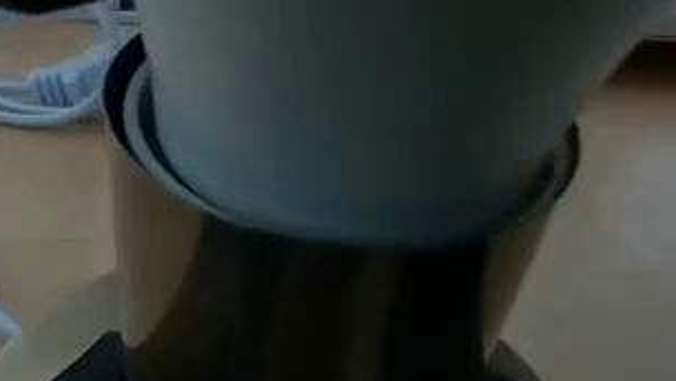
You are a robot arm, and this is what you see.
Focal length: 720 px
From where the picture was taken, the bulb at (380,21) is about 5.1 cm away.
In this image, the depth of point (291,171) is roughly 5.8 cm.
From the lens, point (180,244) is about 6.2 cm away.
The distance from the camera to point (302,337) is 6.4 cm.
